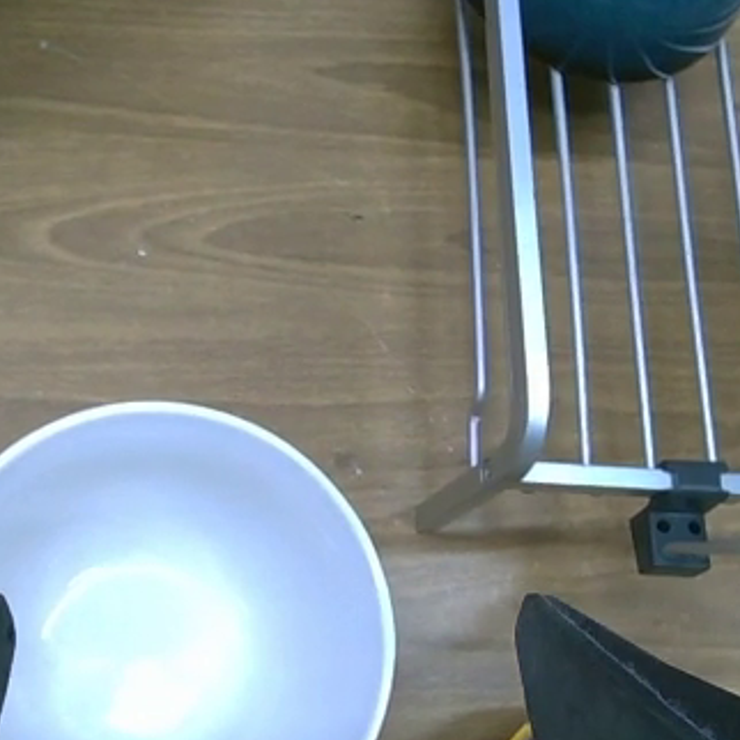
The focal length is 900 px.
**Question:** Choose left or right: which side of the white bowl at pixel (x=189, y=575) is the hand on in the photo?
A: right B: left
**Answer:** A: right

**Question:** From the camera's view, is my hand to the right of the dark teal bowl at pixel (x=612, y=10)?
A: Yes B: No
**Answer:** B: No

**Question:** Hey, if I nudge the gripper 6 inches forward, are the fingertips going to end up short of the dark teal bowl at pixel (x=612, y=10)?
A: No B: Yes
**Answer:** B: Yes

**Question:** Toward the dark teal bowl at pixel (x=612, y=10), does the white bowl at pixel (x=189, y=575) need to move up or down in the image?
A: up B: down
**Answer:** A: up

